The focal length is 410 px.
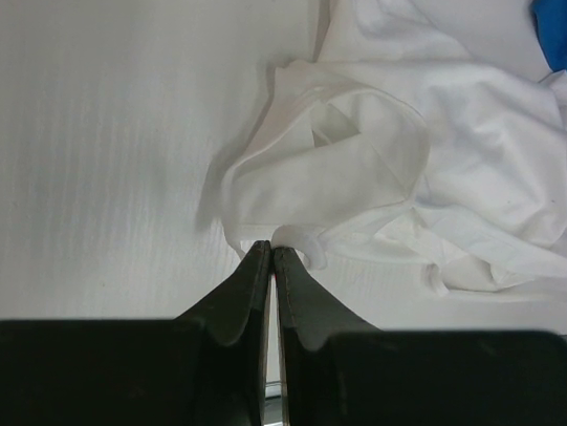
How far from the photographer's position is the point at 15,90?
0.159 metres

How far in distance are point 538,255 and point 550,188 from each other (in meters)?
0.048

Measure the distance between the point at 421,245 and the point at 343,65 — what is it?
13.2cm

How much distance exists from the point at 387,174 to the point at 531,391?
0.648 feet

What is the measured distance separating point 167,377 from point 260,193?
0.555 feet

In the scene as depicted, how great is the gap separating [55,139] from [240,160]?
0.274ft

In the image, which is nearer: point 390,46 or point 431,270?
point 390,46

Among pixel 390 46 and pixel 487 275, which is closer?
pixel 390 46

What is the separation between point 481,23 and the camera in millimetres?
264

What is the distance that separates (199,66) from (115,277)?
4.30 inches

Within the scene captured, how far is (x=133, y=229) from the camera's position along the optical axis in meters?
0.195

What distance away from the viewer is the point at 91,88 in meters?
0.172

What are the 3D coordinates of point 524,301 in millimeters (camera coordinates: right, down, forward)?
(210, 77, 363)

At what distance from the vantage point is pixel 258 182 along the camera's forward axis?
0.200m

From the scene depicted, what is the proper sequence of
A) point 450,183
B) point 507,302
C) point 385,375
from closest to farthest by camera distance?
point 385,375 < point 450,183 < point 507,302

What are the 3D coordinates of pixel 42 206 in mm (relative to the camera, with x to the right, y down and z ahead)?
(-106, -3, 174)

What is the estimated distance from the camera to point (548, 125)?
25.7cm

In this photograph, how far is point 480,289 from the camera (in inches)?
12.98

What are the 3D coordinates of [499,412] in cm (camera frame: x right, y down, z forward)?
(1.6, 1.4, 3.0)

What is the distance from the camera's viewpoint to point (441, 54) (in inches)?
9.51

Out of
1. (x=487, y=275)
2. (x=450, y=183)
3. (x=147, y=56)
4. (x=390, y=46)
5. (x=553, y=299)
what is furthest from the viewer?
(x=553, y=299)

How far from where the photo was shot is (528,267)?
0.292 metres

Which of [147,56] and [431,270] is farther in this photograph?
[431,270]
